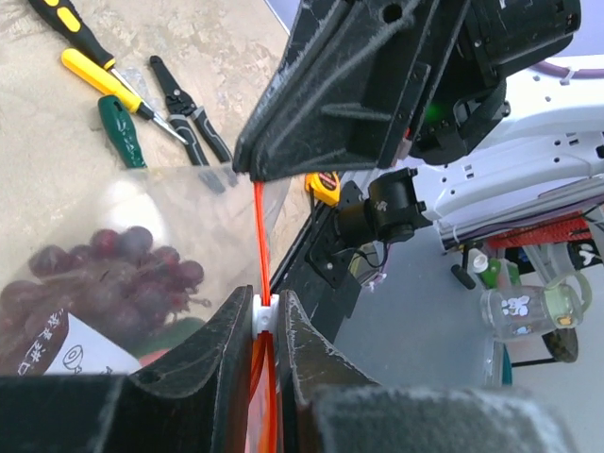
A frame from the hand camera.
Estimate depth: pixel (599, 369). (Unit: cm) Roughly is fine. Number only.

195

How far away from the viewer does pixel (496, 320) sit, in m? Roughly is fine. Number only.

0.89

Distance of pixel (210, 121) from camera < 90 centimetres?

Yep

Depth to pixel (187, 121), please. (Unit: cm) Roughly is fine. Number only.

48

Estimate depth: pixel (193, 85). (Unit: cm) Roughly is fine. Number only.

51

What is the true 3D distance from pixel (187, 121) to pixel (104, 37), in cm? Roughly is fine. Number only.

12

